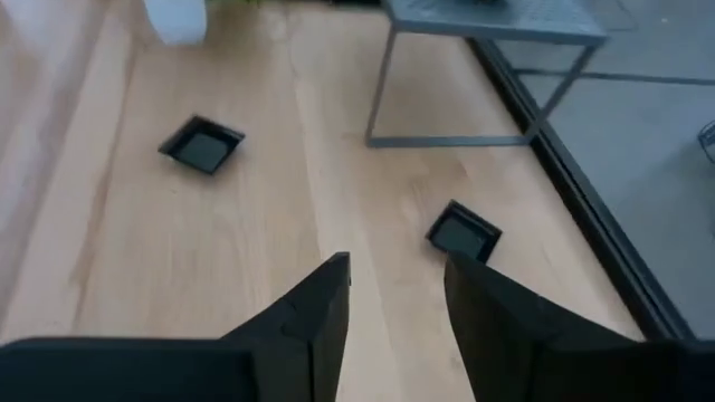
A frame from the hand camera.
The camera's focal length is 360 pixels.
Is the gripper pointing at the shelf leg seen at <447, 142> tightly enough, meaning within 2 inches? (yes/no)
no
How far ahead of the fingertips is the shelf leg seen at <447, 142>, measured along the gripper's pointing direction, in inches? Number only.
14.2
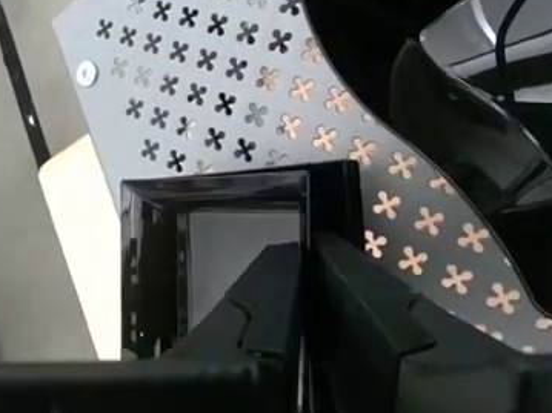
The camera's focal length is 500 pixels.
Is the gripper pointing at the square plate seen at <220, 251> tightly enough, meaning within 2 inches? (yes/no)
yes
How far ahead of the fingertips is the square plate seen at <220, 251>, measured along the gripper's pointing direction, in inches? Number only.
0.6
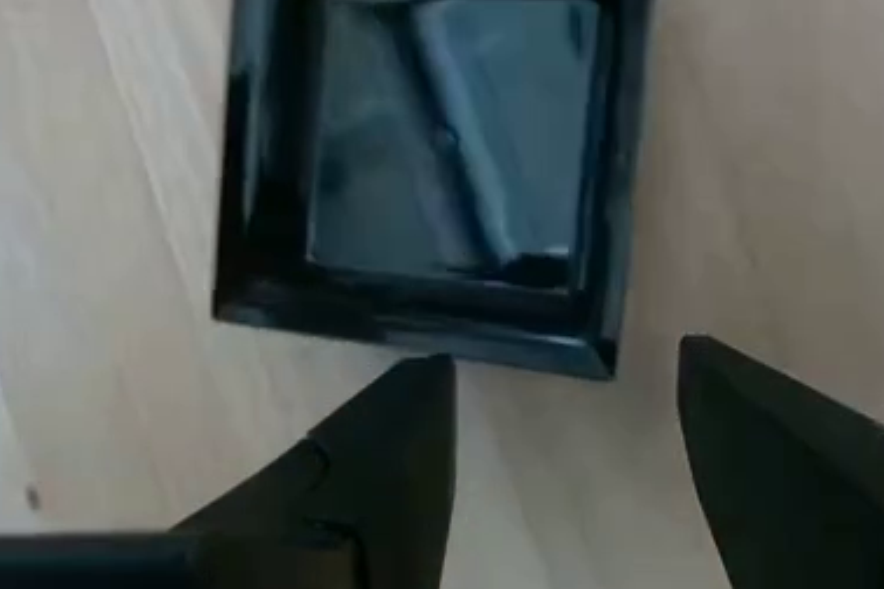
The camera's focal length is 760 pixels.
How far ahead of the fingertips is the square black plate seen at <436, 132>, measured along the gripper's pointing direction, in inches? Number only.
0.4
